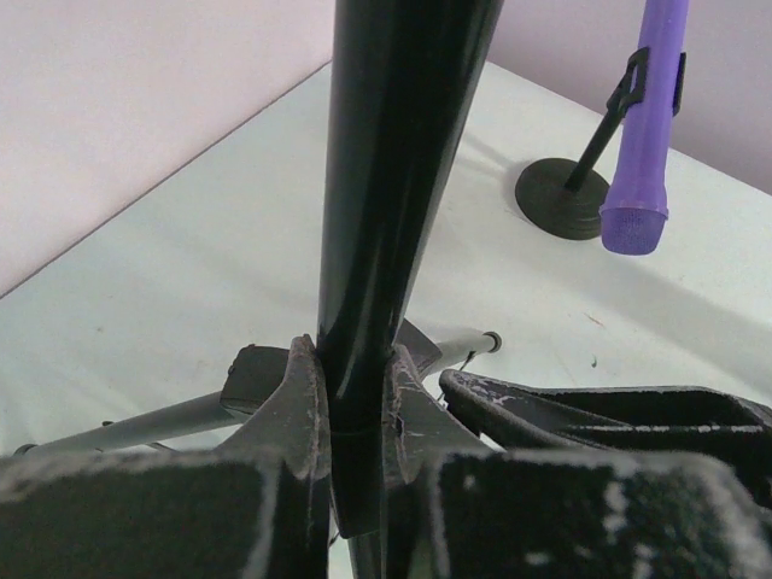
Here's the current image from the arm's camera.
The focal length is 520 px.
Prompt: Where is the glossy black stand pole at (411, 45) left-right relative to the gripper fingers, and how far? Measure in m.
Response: right 0.006

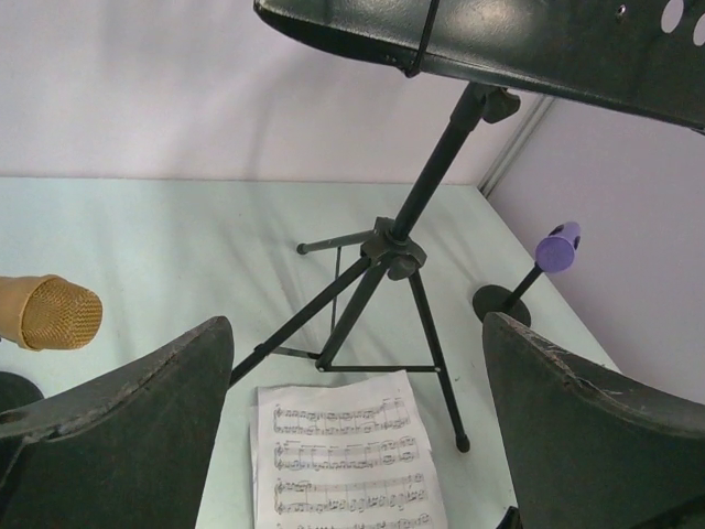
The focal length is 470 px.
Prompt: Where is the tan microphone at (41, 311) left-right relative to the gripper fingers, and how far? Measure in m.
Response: left 0.195

